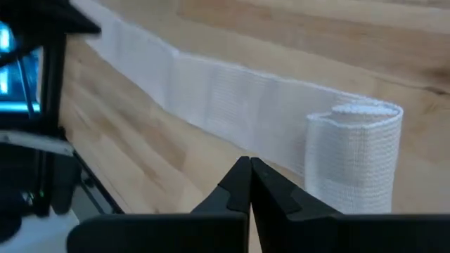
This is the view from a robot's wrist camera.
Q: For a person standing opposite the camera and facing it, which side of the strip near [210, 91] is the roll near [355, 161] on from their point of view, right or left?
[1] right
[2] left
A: [2] left
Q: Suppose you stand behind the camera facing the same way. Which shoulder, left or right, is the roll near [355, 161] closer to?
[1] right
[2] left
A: [1] right
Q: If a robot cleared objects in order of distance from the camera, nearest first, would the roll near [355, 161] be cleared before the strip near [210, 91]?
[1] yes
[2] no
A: [1] yes
